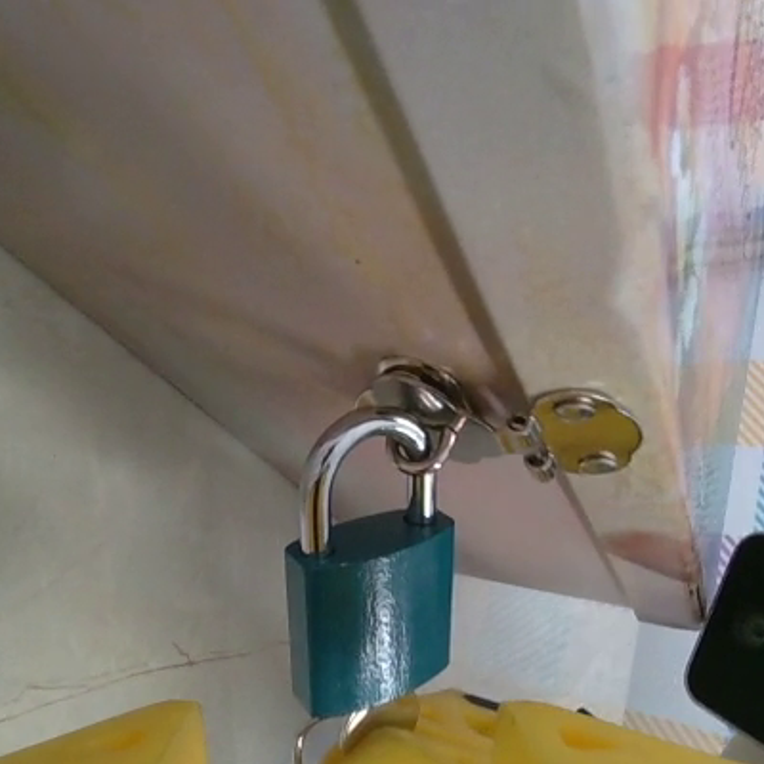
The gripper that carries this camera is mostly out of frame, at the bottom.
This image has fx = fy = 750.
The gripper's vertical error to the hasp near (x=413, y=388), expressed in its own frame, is 3.9 centimetres up.
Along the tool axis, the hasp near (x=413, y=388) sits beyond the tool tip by 2.0 centimetres.
